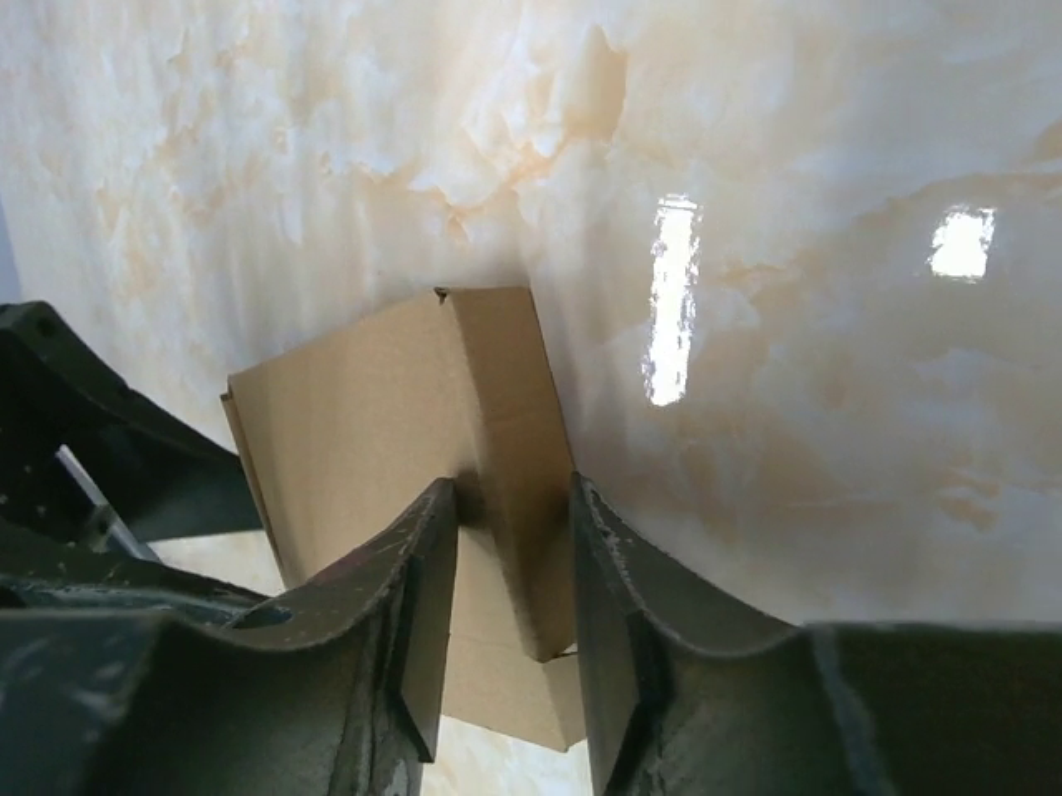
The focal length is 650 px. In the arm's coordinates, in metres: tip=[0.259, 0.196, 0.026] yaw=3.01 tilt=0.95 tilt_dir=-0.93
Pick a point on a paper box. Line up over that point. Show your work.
Paper box: pixel (374, 433)
Going straight down, the gripper lands at: (514, 491)
Error right in the picture ≈ -0.042 m
Error up in the picture ≈ 0.007 m
Picture right, in the arm's axes = (cos(yaw), sin(yaw)) = (cos(3.01), sin(3.01)) = (-0.991, 0.131)
Picture up, in the arm's axes = (-sin(yaw), cos(yaw)) = (-0.131, -0.991)
Move = error right * picture right + error up * picture up = -0.042 * (-0.991, 0.131) + 0.007 * (-0.131, -0.991) = (0.041, -0.012) m
New position = tip + move = (0.259, 0.196) + (0.041, -0.012) = (0.300, 0.184) m
Length of the move = sqrt(0.041^2 + (-0.012)^2) = 0.043 m
Already lined up (within 0.02 m)? 0.043 >= 0.02, so no
